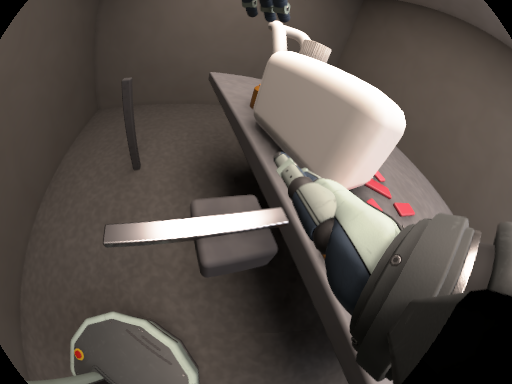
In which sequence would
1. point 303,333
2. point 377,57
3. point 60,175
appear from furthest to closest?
point 377,57 → point 60,175 → point 303,333

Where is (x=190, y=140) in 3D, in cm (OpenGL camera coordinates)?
(-62.8, 49.3, -159.7)

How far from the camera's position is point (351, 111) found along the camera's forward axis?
23.2 cm

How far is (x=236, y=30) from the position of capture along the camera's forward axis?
1.602m

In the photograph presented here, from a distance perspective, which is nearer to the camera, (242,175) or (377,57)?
(242,175)

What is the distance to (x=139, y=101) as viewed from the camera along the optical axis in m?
1.864

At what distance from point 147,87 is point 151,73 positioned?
7.92 inches

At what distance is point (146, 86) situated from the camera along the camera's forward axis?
5.770 feet

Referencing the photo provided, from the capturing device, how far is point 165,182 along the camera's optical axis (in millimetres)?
1178

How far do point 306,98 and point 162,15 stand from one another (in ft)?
7.694

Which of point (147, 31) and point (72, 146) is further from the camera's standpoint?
point (147, 31)

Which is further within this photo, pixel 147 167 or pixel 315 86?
pixel 147 167

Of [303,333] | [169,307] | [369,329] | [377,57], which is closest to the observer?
[369,329]

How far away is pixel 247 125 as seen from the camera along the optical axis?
0.496m

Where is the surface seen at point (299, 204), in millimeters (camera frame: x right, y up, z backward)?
(23, -7, -94)

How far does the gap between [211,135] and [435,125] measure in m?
2.527

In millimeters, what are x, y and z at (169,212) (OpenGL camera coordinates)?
(-540, -128, -1029)

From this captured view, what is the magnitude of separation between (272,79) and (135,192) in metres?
1.128

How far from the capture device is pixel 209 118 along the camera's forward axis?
2005 millimetres

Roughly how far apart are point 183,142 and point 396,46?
9.671 ft

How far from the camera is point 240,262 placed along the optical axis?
179 mm

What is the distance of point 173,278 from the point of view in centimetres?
77.4

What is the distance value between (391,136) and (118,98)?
2.786 m
